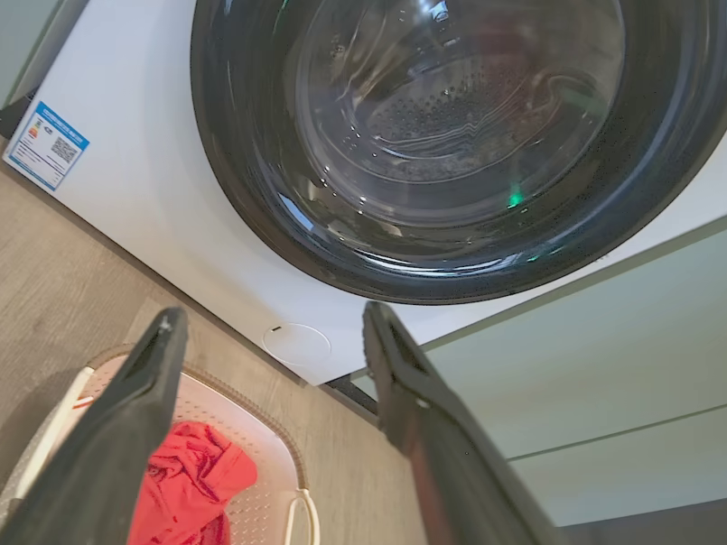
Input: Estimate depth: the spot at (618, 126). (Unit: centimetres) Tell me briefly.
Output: The depth of the spot at (618, 126) is 44.4 cm.
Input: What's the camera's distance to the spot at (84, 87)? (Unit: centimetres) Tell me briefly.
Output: From the lens, the spot at (84, 87) is about 42.8 cm away.
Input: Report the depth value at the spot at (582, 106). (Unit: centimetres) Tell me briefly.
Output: In camera coordinates, the spot at (582, 106) has a depth of 44.9 cm.
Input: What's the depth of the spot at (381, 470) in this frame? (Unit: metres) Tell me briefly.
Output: Seen from the camera, the spot at (381, 470) lies at a depth of 0.910 m.
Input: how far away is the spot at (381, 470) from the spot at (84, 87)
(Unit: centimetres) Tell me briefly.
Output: The straight-line distance between the spot at (84, 87) and the spot at (381, 470) is 83.6 cm.
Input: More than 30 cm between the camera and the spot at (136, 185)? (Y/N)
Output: Y
